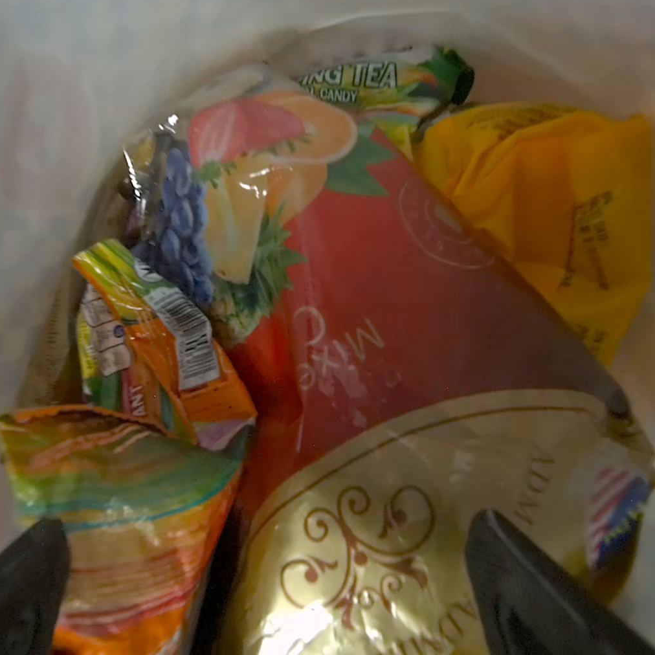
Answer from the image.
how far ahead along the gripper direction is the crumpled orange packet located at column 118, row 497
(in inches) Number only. 0.4
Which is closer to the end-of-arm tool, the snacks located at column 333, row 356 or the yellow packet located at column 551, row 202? snacks
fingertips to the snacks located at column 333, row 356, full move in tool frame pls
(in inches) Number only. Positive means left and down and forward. (-0.7, -0.9, 1.4)
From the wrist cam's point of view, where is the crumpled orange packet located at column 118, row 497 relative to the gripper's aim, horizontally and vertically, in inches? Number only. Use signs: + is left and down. (1.4, 0.0)
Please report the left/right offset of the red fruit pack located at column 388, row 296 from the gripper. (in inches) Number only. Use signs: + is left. -1.3
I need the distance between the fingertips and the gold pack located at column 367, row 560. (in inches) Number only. 1.1
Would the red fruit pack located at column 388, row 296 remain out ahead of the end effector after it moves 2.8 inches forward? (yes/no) No.
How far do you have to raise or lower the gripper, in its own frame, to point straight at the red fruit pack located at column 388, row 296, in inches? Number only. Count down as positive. -1.3
